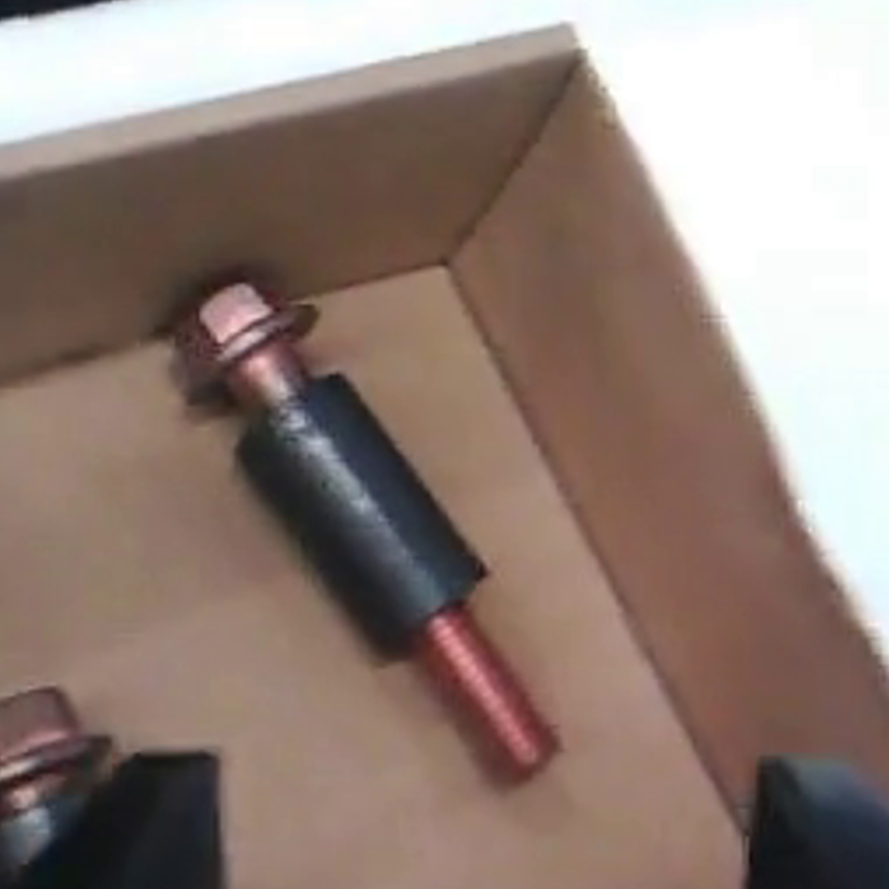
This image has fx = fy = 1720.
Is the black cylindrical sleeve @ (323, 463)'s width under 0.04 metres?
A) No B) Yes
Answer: B) Yes
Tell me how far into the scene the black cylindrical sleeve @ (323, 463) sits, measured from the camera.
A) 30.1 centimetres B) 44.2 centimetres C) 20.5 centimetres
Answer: C) 20.5 centimetres
